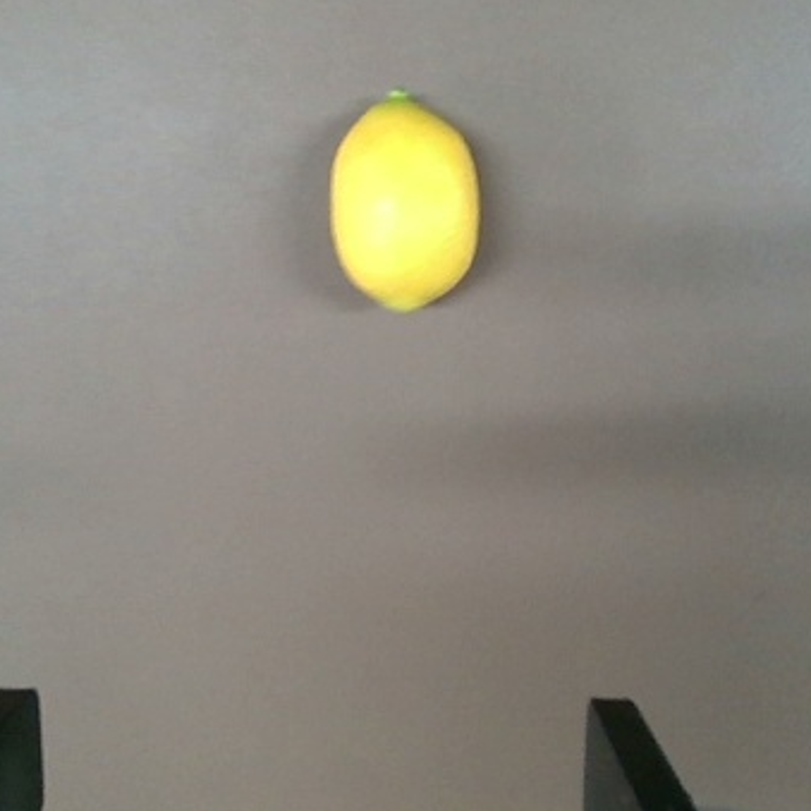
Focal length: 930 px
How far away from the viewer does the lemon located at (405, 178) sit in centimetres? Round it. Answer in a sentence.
Measured from the camera, the lemon located at (405, 178) is 38 cm away.
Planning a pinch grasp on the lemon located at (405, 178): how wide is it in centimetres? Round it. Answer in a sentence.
In reality, the lemon located at (405, 178) is 6 cm wide.
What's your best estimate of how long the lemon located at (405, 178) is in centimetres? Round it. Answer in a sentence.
The length of the lemon located at (405, 178) is about 9 cm.
